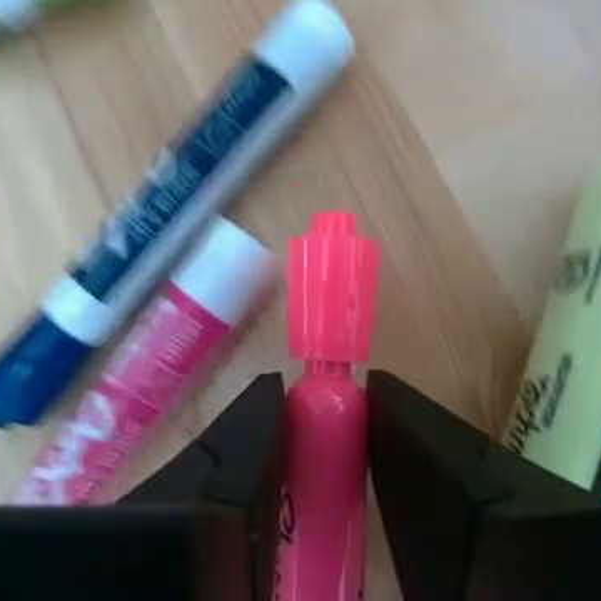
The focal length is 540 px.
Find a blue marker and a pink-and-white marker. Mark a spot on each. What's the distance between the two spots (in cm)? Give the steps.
Blue marker: pixel (159, 217), depth ≈ 11.9 cm
Pink-and-white marker: pixel (151, 376), depth ≈ 11.5 cm
Offset across the image ≈ 3.4 cm
Depth offset = 11.9 − 11.5 = 0.4 cm
Straight-line distance = √(offset across the image² + depth offset²) = √(3.4² + 0.4²) = 3.4 cm
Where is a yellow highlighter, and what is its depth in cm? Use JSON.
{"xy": [585, 318], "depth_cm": 10.3}
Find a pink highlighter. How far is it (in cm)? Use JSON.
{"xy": [324, 401], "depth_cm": 9.3}
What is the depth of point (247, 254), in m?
0.12
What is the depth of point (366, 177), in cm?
13.0
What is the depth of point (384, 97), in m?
0.13
